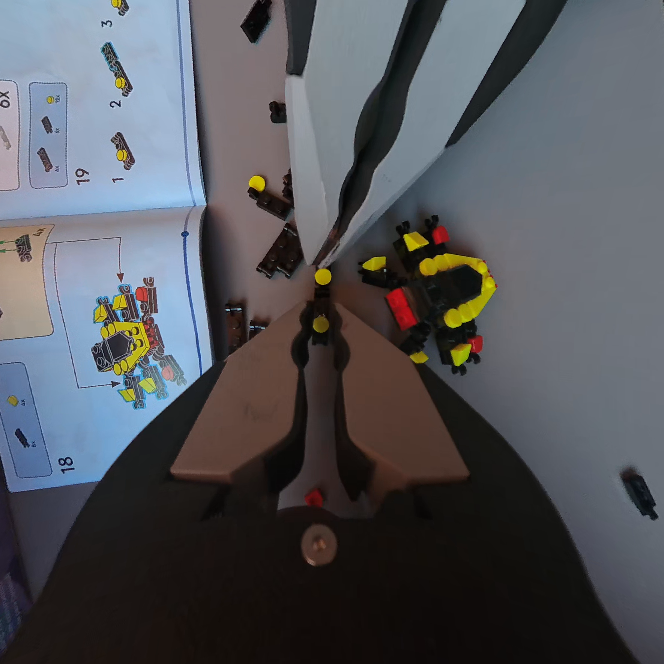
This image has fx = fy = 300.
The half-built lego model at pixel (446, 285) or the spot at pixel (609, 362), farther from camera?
The spot at pixel (609, 362) is deeper.
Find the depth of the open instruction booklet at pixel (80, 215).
Depth: 143 mm.
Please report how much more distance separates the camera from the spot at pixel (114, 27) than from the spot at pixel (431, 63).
The spot at pixel (114, 27) sits 56 mm further back.
